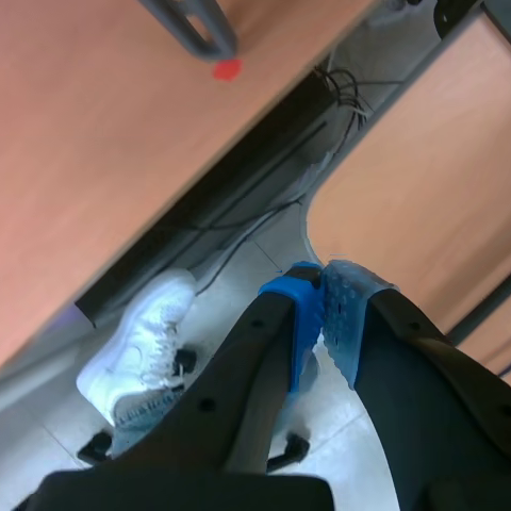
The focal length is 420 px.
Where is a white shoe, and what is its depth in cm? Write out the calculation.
Position in the image: (134, 364)
Edges: (103, 415), (195, 286)
Apparent size = √((195 - 103)² + (415 - 286)²) = 158 px
Actual size ≈ 25.2 cm
Depth = focal length × actual size / apparent size = 420 × 25.2 / 158 = 67.0 cm
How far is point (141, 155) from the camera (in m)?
0.41
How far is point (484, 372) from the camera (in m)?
0.08
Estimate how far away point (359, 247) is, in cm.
38.3
